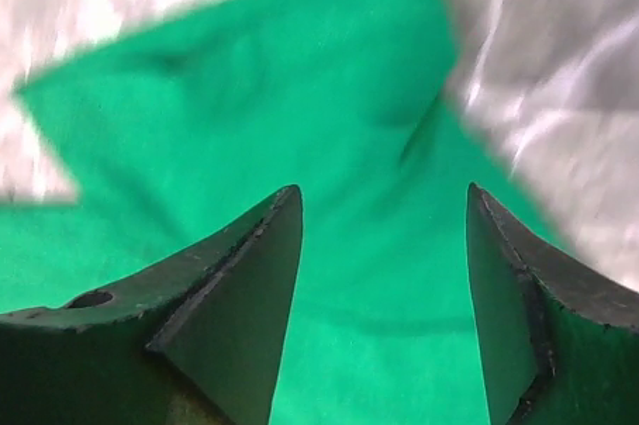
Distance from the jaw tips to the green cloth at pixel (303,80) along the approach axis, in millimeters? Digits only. 49
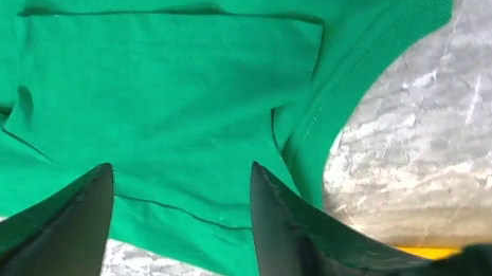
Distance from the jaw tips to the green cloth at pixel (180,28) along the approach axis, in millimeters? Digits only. 97
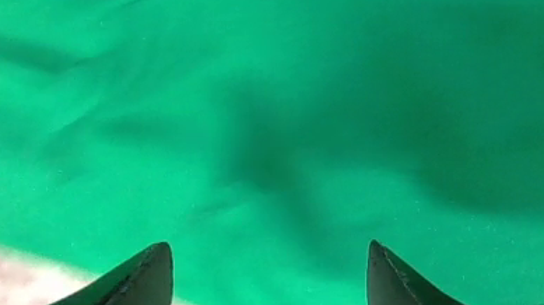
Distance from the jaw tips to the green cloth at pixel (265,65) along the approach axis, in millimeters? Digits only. 54
